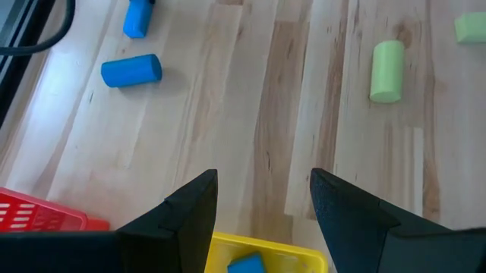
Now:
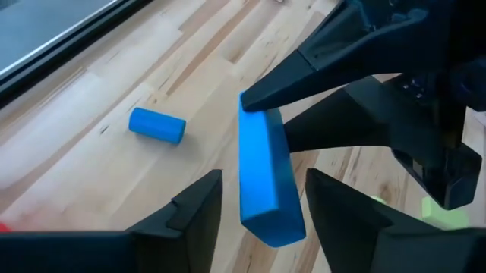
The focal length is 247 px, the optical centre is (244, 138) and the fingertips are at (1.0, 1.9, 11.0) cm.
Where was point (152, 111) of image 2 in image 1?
[118, 60]
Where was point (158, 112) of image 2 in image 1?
[124, 58]
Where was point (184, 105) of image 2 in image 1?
[150, 41]
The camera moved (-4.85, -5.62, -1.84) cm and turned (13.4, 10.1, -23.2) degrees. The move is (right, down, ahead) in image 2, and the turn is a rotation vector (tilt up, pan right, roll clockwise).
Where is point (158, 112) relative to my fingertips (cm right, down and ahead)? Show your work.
Match in image 1: (124, 58)
Lens distortion: small
Corrected for the turn = (124, 58) rotated by (-13.4, -10.1, 23.2) degrees = (109, 63)
Parallax in x = 109 - 158 = -49 px
Pixels from centre = 109 - 244 = -135 px
Depth = (focal length × move right - pixels from centre × move ahead) / parallax = (247 × (-4.85) - (-135) × (-1.84)) / (-49) = (-1197.95 - 248.4) / (-49) = -1446.35 / (-49) = 29.5 cm
Right of the camera = (x - centre x) × depth / focal length = (158 - 244) × 29.5 / 247 = -10.3 cm
Down from the camera = (y - centre y) × depth / focal length = (112 - 138) × 29.5 / 247 = -3.1 cm
Offset = (right, down, depth) - fingertips = (-10.3, -3.1, 29.5) - (1.0, 1.9, 11.0) = (-11.3, -5.0, 18.5) cm
Between the fingers? no
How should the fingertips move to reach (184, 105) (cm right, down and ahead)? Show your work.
Match in image 1: (150, 41)
Lens distortion: small
Corrected for the turn = (150, 41) rotated by (-13.4, -10.1, 23.2) degrees = (143, 61)
Parallax in y = 61 - 105 = -44 px
Pixels from centre = 61 - 138 = -77 px
Depth = (focal length × move down - pixels from centre × move ahead) / parallax = (247 × (-5.62) - (-77) × (-1.84)) / (-44) = (-1388.14 - 141.68) / (-44) = -1529.82 / (-44) = 34.8 cm
Right of the camera ≈ -8.5 cm
Down from the camera ≈ -4.8 cm
Offset = (right, down, depth) - fingertips = (-8.5, -4.8, 34.8) - (1.0, 1.9, 11.0) = (-9.5, -6.7, 23.8) cm
Between the fingers? no
